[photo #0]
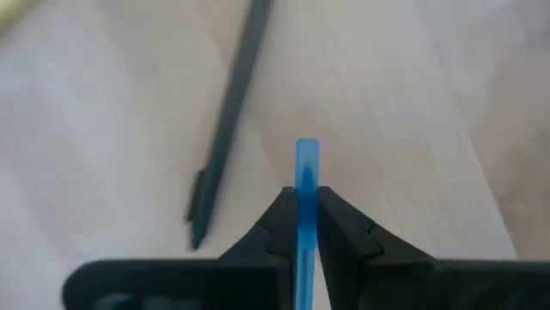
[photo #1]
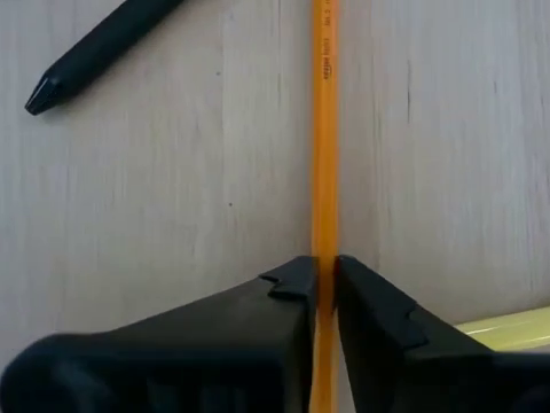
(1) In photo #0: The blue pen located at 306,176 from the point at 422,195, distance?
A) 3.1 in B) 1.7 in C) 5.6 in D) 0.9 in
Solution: A) 3.1 in
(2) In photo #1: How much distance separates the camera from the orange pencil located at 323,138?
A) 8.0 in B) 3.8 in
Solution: B) 3.8 in
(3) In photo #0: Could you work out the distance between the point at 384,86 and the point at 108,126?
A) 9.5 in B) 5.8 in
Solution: B) 5.8 in
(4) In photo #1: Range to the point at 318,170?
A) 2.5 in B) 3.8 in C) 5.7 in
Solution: B) 3.8 in
